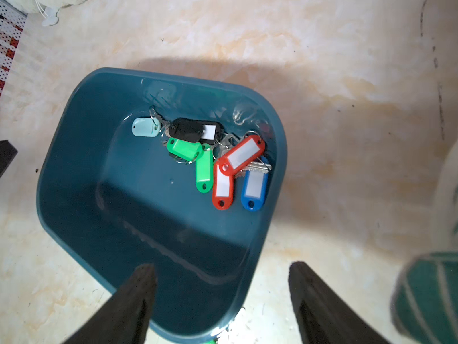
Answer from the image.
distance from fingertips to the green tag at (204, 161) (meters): 0.120
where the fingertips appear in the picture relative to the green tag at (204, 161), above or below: below
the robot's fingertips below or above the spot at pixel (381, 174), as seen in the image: below
